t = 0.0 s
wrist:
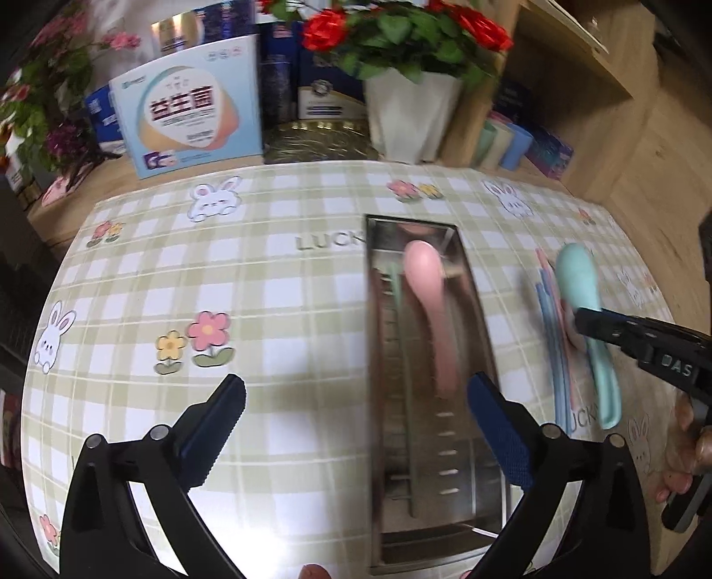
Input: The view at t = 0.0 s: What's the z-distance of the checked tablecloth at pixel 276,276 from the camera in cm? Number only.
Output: 25
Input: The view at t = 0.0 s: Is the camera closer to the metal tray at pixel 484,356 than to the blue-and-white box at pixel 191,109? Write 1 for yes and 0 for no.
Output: 1
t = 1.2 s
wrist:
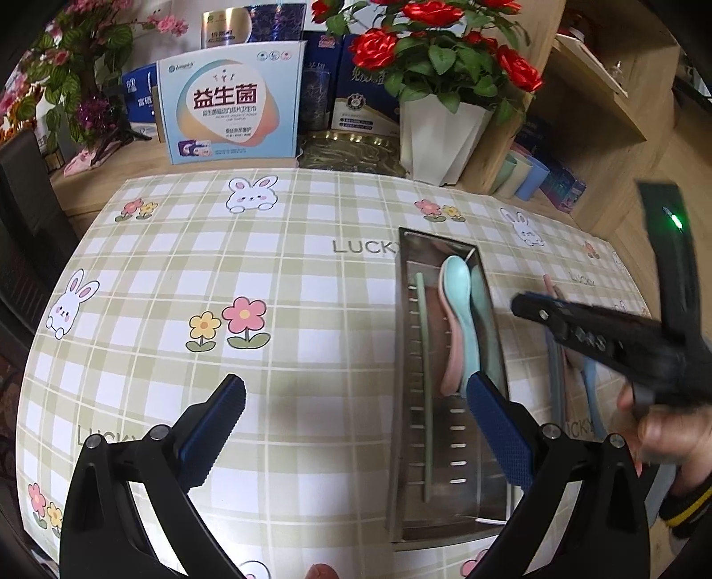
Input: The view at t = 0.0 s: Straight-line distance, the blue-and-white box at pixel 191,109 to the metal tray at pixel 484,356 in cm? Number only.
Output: 54
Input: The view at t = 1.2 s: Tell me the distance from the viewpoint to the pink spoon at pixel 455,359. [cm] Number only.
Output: 22
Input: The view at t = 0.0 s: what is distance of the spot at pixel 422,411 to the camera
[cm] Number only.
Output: 19
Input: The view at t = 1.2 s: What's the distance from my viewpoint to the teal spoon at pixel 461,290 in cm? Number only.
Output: 27
